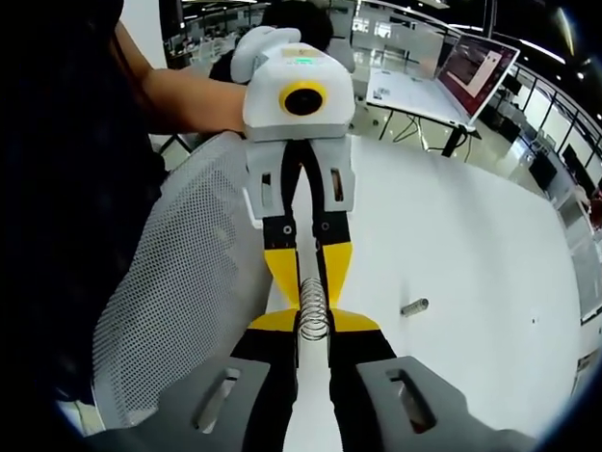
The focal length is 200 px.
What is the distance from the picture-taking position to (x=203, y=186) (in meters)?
0.211

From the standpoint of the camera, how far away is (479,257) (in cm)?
29.0

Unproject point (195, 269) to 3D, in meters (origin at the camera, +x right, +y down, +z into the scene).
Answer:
(-0.119, 0.049, 0.204)

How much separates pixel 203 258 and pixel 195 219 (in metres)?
0.047

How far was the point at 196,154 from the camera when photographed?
0.194 metres

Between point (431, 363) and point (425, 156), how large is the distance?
1.622 ft

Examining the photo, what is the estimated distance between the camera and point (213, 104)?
20.0 centimetres

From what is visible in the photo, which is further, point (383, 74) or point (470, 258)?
point (383, 74)

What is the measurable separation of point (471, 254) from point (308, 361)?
0.351 m

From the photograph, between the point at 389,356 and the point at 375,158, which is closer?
the point at 389,356

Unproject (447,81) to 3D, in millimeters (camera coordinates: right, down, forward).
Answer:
(437, -433, 375)

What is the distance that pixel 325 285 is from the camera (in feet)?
0.460

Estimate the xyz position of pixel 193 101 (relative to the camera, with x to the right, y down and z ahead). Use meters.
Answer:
(-0.136, -0.154, 0.195)

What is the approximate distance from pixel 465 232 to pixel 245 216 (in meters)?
0.425

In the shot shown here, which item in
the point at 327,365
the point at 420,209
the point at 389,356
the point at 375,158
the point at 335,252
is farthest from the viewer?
the point at 375,158

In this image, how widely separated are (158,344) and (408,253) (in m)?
0.370

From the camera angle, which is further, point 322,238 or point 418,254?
point 418,254

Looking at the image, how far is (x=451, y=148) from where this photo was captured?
526mm

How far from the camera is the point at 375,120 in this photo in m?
2.024

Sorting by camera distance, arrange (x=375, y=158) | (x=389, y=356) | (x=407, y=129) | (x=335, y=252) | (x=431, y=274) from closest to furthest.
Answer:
(x=389, y=356)
(x=335, y=252)
(x=431, y=274)
(x=375, y=158)
(x=407, y=129)

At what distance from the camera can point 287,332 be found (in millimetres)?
83

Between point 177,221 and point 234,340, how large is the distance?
6.94 inches

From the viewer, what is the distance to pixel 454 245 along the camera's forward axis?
308 millimetres
